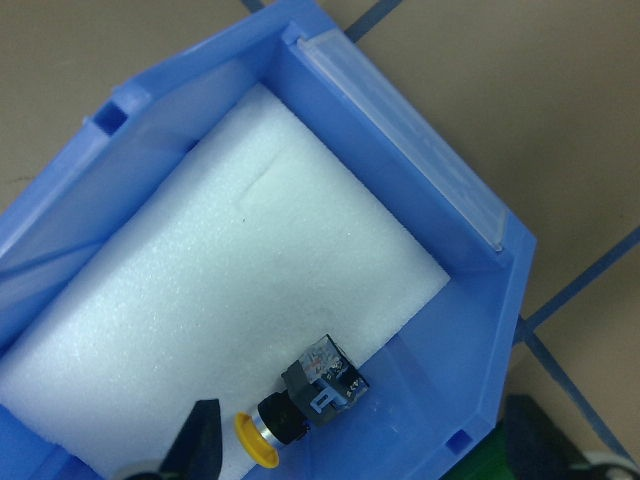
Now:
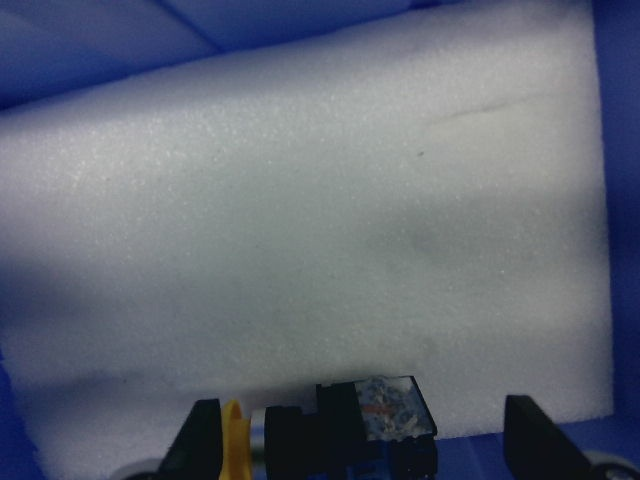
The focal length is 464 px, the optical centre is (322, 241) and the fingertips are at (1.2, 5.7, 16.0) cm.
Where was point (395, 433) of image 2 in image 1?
[323, 370]
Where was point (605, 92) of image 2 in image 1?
[311, 127]
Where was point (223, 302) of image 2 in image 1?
[200, 365]
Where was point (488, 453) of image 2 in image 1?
[396, 348]
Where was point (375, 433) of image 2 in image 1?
[313, 377]
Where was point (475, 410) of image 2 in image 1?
[376, 328]
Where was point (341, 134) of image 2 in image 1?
[196, 238]
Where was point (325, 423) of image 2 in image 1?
[289, 390]
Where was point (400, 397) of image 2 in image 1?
[322, 350]
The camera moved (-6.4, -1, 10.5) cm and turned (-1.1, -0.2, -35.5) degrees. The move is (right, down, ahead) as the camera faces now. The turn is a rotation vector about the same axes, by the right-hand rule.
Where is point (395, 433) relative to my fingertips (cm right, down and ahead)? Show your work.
Match in image 1: (323, 370)
Lens distortion: small
With the camera's turn undone = (323, 370) rotated by (1.1, 0.2, 35.5) degrees = (252, 338)
Disparity in x = 252 - 395 = -143 px
Pixels from centre = 252 - 322 = -70 px
Depth = (focal length × move right - pixels from centre × move ahead) / disparity = (464 × (-6.4) - (-70) × 10.5) / (-143) = (-2969.6 - (-735)) / (-143) = -2234.6 / (-143) = 15.6 cm
Right of the camera = (x - centre x) × depth / focal length = (395 - 322) × 15.6 / 464 = 2.5 cm
Down from the camera = (y - centre y) × depth / focal length = (433 - 241) × 15.6 / 464 = 6.5 cm
Offset = (right, down, depth) - fingertips = (2.5, 6.5, 15.6) - (1.2, 5.7, 16.0) = (1.3, 0.8, -0.4) cm
Would closing now pinch that exact spot? yes
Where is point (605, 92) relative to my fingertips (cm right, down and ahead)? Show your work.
Match in image 1: (311, 127)
Lens distortion: small
With the camera's turn undone = (311, 127) rotated by (1.1, 0.2, 35.5) degrees = (384, 133)
Disparity in x = 384 - 605 = -221 px
Pixels from centre = 384 - 322 = 62 px
Depth = (focal length × move right - pixels from centre × move ahead) / disparity = (464 × (-6.4) - 62 × 10.5) / (-221) = (-2969.6 - 651) / (-221) = -3620.6 / (-221) = 16.4 cm
Right of the camera = (x - centre x) × depth / focal length = (605 - 322) × 16.4 / 464 = 10.0 cm
Down from the camera = (y - centre y) × depth / focal length = (92 - 241) × 16.4 / 464 = -5.3 cm
Offset = (right, down, depth) - fingertips = (10.0, -5.3, 16.4) - (1.2, 5.7, 16.0) = (8.8, -11.0, 0.4) cm
Would closing now pinch that exact spot? no
